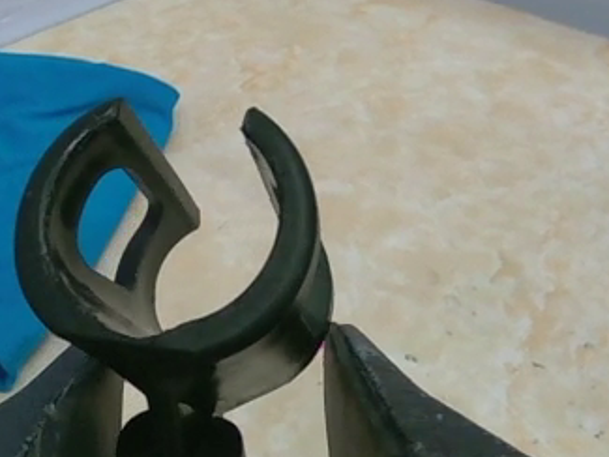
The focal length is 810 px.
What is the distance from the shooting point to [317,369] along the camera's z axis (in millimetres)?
362

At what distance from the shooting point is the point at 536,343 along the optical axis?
385 mm

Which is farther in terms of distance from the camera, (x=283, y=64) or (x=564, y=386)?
(x=283, y=64)

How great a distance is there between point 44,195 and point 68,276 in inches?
0.46

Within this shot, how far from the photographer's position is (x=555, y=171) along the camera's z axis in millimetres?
496

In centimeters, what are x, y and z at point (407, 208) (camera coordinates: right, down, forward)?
(5.6, -1.1, 46.0)

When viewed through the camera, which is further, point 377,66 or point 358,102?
point 377,66

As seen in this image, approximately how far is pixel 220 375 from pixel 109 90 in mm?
406

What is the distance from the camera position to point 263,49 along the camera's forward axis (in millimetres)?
607

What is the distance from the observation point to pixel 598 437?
1.133 ft

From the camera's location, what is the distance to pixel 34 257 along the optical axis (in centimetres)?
10.5

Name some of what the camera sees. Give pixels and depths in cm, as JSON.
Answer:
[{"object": "clip", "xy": [259, 328], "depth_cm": 10.2}]

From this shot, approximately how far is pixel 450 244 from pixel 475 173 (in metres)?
0.072

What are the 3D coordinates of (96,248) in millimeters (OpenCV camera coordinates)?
(-107, 10, 407)

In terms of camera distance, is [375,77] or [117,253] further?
[375,77]

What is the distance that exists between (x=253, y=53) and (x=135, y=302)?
49.5cm

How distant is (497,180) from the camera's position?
1.596 feet

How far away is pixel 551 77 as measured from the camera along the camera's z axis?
59.1 cm
